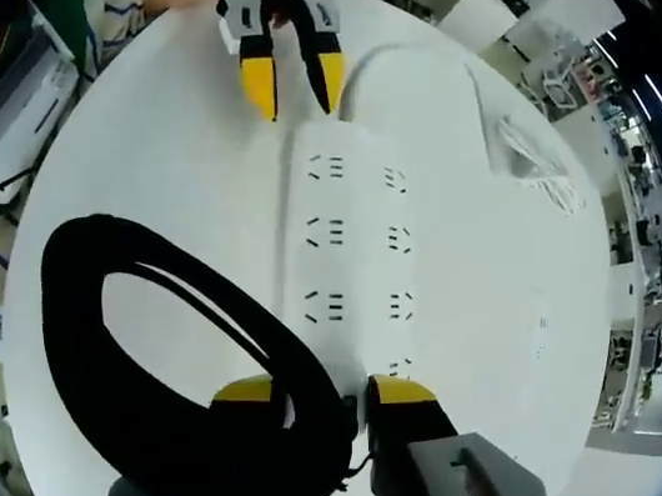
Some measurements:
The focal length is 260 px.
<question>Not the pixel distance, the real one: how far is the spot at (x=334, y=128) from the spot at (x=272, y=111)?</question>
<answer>0.053 meters</answer>
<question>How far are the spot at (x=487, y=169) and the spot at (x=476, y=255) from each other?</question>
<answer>0.120 meters</answer>
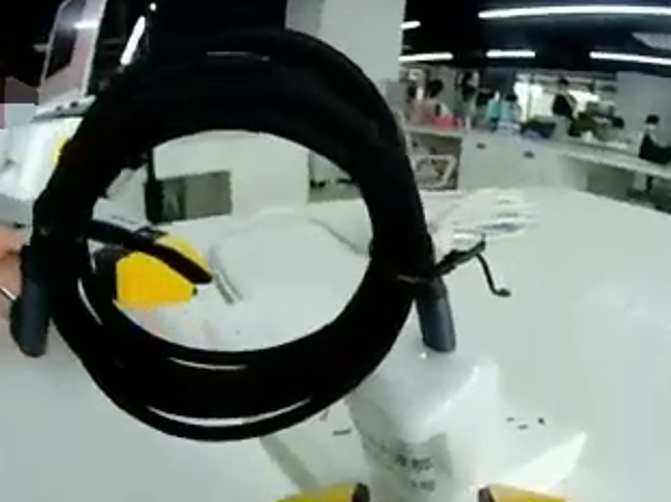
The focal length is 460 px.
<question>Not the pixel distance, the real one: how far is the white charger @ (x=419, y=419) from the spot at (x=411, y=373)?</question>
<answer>0.013 meters</answer>
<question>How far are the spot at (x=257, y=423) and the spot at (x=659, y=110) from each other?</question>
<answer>5.097 meters</answer>
